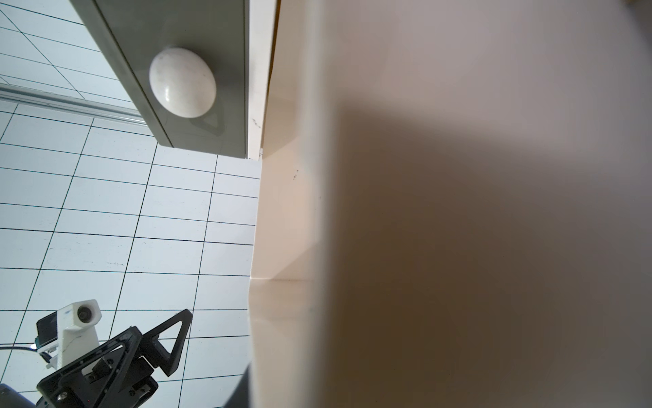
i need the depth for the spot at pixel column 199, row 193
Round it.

65 centimetres

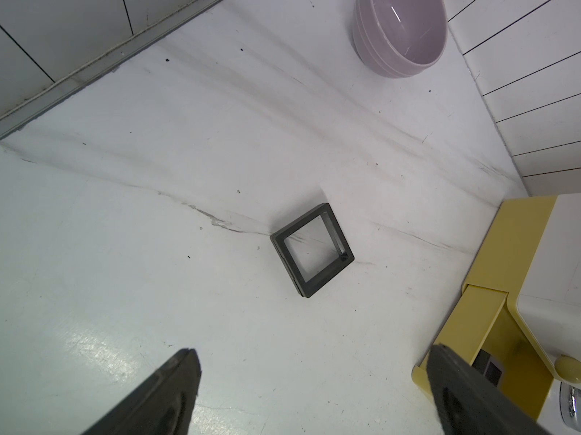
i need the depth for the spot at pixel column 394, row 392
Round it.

31 centimetres

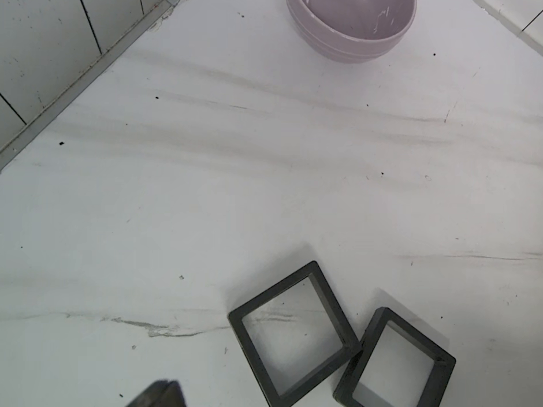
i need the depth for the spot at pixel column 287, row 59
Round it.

35 centimetres

